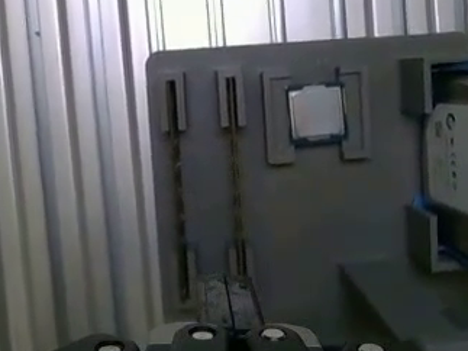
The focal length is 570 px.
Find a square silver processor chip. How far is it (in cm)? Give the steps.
Position in the image: (316, 113)
Edge pixels: (315, 84), (318, 142)
Apparent size = sqrt((318 - 315)**2 + (142 - 84)**2) = 58 px
True size ~ 3.5 cm
Depth = focal length * true size / apparent size = 570 * 3.5 / 58 = 34.4 cm
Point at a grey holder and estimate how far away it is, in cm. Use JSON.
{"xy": [297, 241], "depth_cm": 36.6}
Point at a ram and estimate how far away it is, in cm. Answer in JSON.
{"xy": [238, 184], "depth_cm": 36.2}
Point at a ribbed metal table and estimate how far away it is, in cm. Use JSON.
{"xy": [10, 125], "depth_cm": 37.3}
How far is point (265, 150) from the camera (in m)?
0.361
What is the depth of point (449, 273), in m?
0.364
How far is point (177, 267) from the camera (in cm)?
35.5
